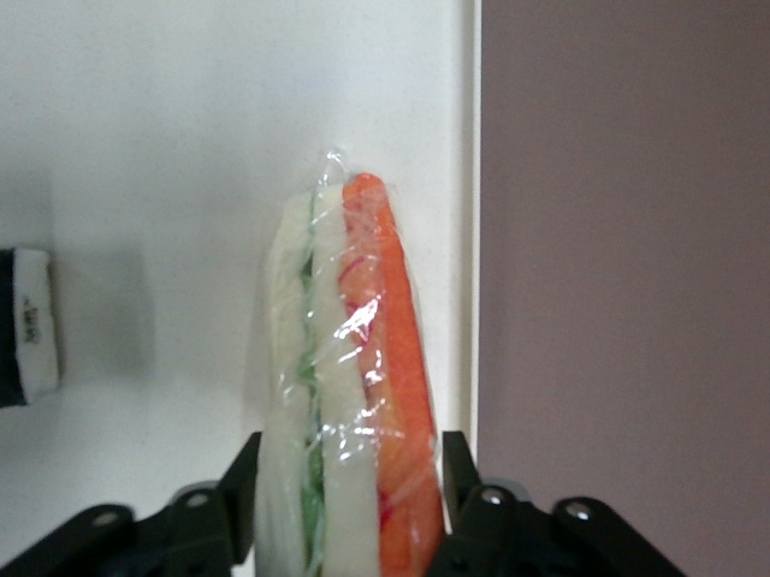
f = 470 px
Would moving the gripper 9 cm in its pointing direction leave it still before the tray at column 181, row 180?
No

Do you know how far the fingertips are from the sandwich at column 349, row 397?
That's about 1.3 in.

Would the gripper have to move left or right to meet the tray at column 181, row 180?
Easy: left.

